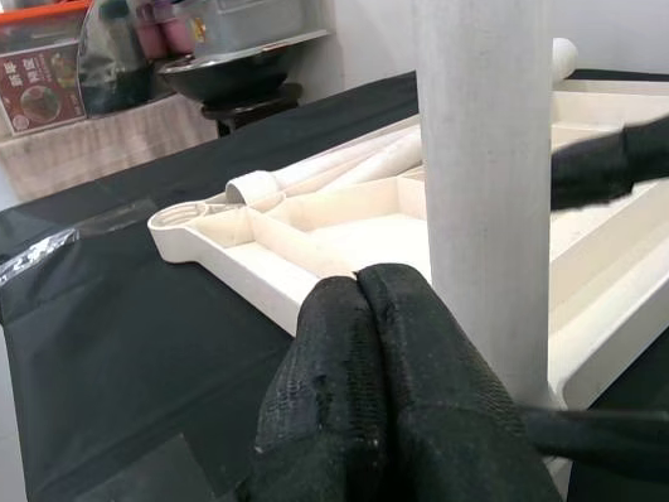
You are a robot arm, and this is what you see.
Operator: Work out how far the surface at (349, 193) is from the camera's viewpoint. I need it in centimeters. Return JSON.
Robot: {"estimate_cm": 42.5}
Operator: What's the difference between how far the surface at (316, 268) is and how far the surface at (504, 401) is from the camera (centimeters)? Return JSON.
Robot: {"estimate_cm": 29.7}
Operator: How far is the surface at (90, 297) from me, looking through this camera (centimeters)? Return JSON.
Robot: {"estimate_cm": 40.4}
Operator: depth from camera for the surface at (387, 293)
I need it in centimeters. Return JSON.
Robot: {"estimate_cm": 8.2}
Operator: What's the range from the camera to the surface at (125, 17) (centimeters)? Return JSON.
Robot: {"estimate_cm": 117.8}
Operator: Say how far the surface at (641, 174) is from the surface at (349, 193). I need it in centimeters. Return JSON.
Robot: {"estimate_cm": 28.6}
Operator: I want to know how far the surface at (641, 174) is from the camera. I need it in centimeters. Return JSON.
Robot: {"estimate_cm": 15.2}
